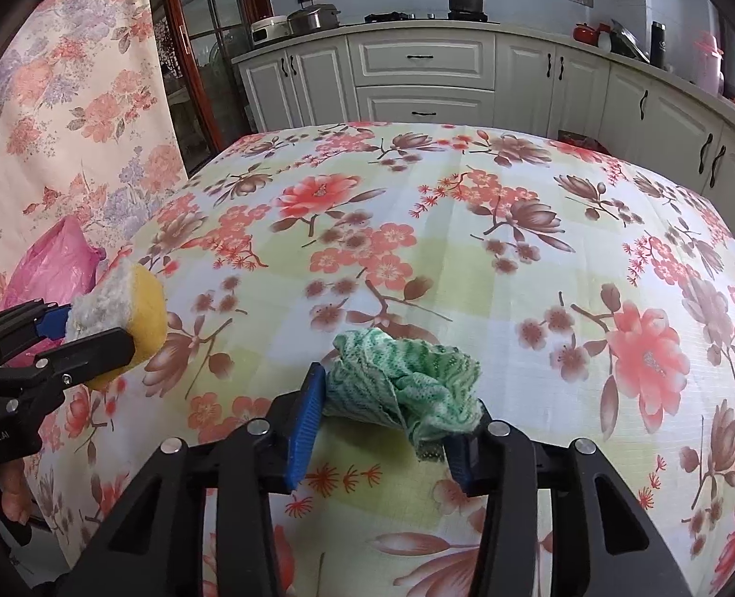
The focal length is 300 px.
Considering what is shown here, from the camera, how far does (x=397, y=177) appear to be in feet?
0.847

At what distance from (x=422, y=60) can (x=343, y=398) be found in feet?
5.236

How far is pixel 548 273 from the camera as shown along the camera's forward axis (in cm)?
16.8

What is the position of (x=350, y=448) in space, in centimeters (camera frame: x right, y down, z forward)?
(-0.8, 6.9, 12.5)

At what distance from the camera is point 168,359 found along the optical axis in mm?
170

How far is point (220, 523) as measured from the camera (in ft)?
0.141

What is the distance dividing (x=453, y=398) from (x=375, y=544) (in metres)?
0.077

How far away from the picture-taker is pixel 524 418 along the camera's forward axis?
0.390ft

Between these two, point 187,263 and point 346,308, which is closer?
point 346,308

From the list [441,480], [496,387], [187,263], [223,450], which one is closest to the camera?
[223,450]

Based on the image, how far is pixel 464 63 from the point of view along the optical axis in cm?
104.9

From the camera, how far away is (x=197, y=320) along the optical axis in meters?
0.187

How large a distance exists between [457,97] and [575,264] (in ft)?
4.826

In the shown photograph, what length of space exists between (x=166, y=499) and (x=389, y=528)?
9.2 cm

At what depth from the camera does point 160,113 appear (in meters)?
0.482

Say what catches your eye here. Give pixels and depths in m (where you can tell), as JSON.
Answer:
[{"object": "crumpled green-and-white cloth", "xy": [413, 371], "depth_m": 0.105}, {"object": "floral curtain", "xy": [60, 100]}, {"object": "sponge", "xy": [142, 308], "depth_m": 0.109}, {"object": "pink bag", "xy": [55, 265]}]

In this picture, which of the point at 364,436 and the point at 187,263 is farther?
the point at 187,263

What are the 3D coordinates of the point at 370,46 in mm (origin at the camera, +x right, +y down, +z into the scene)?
(3, -1281, 1112)
